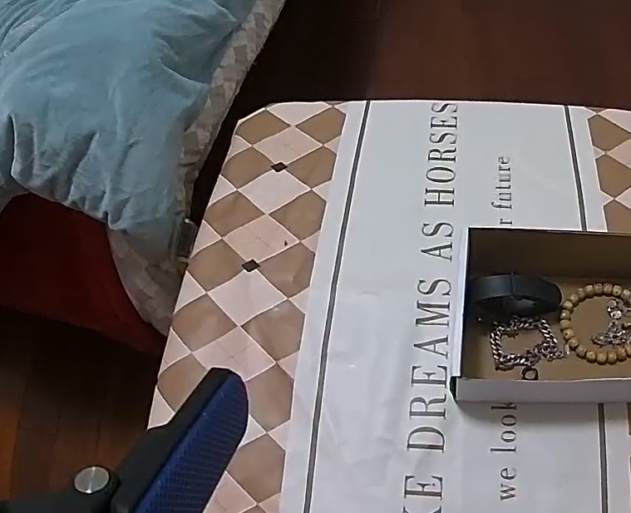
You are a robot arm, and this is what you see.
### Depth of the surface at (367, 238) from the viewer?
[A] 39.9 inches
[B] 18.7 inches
[B] 18.7 inches

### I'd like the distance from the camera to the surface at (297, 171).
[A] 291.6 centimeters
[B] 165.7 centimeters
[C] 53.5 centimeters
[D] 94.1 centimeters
[C] 53.5 centimeters

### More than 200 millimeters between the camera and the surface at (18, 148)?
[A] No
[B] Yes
[B] Yes

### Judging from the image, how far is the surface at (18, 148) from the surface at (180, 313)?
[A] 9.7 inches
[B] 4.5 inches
[A] 9.7 inches

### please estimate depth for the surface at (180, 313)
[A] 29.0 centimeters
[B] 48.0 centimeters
[B] 48.0 centimeters

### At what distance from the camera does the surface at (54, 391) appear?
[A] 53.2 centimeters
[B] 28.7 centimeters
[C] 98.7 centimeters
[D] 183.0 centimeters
[C] 98.7 centimeters

